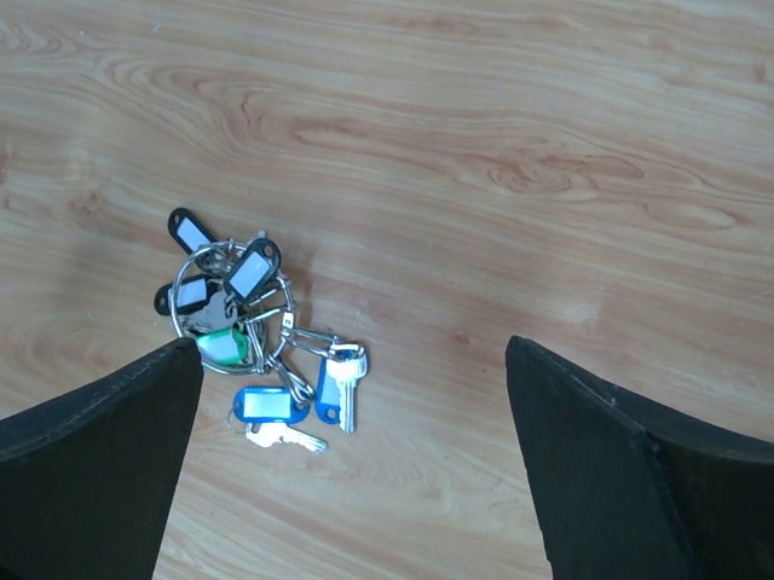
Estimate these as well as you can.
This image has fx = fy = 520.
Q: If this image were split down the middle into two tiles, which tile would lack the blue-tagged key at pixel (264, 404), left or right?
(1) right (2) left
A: 1
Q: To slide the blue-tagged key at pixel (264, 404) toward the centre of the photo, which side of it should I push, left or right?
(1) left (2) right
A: 1
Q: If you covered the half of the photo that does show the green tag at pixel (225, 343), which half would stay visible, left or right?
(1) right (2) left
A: 1
